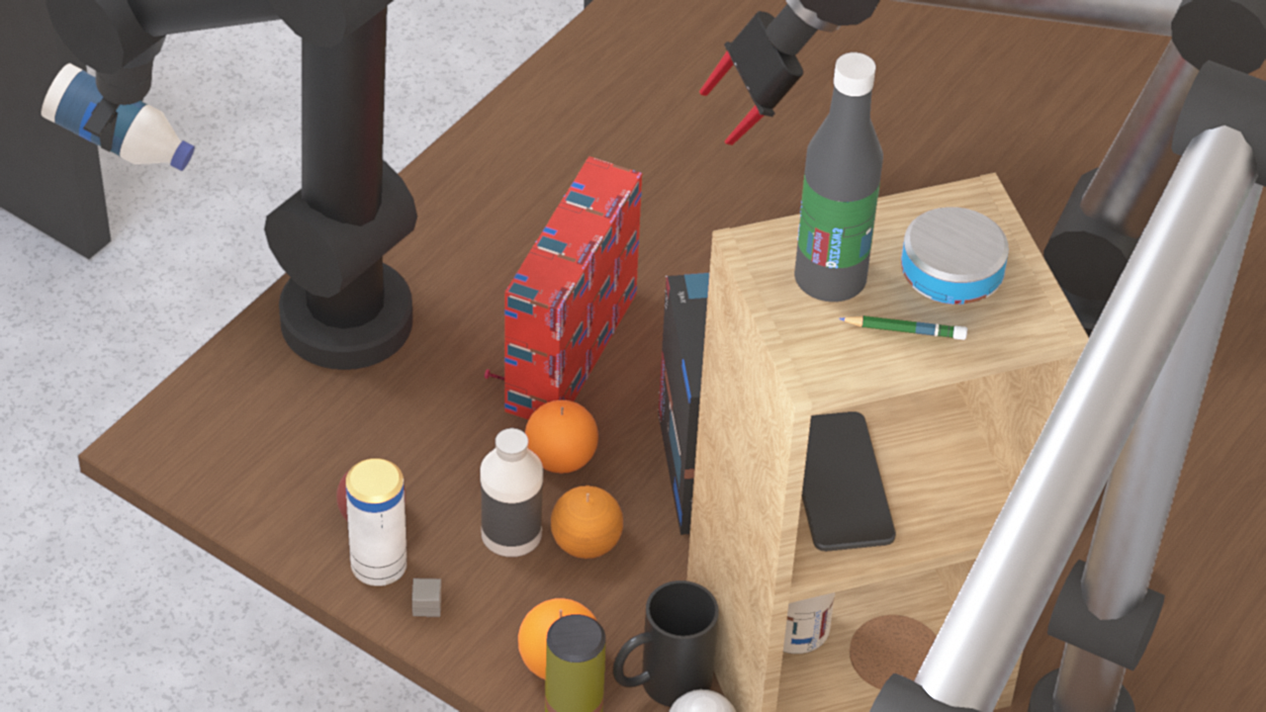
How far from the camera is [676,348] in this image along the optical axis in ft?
9.169

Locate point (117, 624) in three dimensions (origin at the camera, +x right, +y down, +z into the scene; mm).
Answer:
(-658, 343, 3768)

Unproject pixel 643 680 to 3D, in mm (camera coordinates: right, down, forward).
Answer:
(10, 300, 2722)

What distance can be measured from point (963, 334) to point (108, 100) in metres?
1.046

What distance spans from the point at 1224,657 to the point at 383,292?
35.89 inches

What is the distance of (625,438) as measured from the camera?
2954 mm

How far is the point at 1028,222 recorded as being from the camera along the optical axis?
3.176 m

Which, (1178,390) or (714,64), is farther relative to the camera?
(714,64)

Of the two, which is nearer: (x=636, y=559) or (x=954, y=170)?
(x=636, y=559)

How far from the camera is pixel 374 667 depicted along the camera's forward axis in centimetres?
373.5

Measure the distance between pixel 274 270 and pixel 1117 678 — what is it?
1.860 m

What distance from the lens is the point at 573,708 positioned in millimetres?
2661

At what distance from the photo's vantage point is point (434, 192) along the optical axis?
10.427 ft

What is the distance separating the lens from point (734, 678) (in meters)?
2.696

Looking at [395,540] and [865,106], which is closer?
[865,106]

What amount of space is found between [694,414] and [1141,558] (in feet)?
1.489

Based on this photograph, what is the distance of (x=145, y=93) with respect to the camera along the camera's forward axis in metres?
3.001
